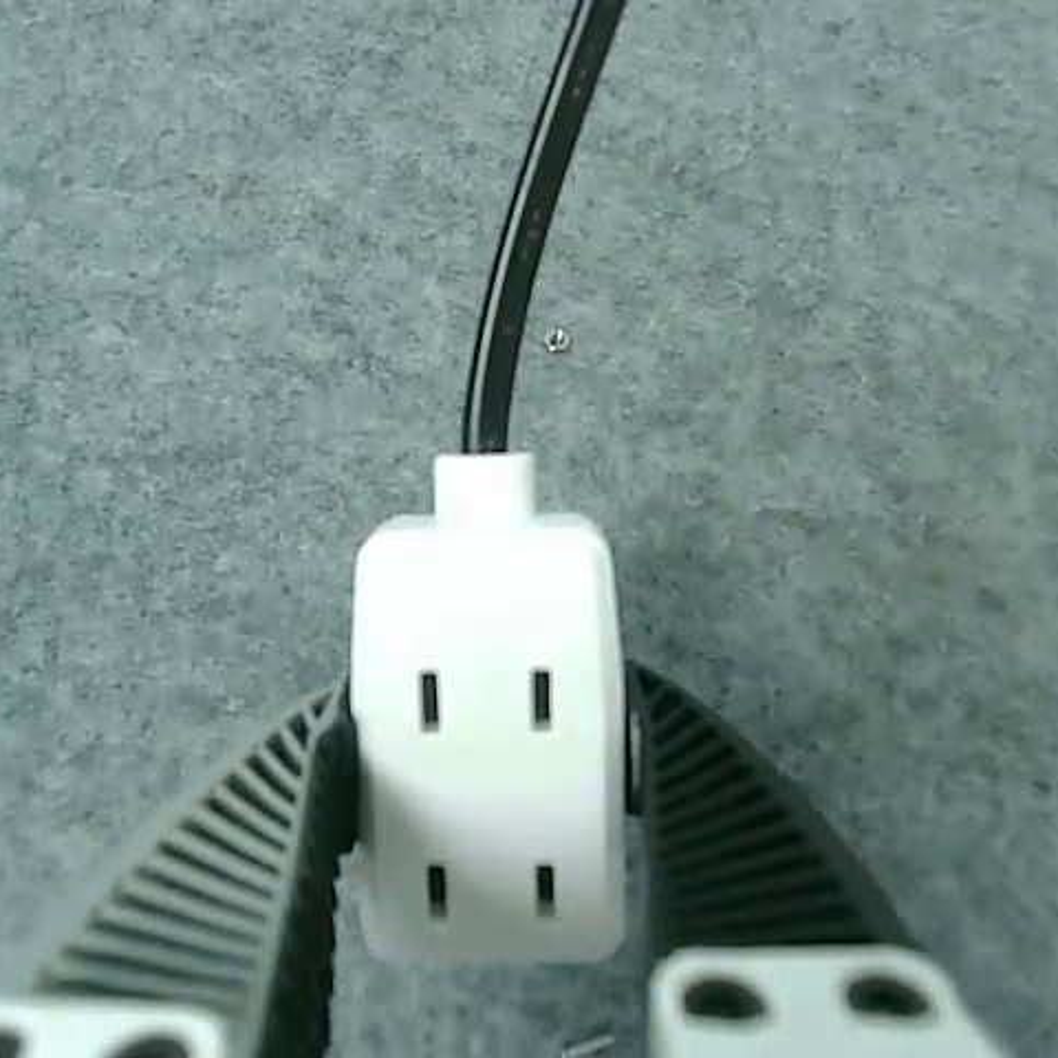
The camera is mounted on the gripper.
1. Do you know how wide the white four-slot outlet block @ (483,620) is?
3 centimeters
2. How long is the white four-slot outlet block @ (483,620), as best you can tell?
6 centimeters
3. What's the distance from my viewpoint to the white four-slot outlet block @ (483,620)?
11 centimeters
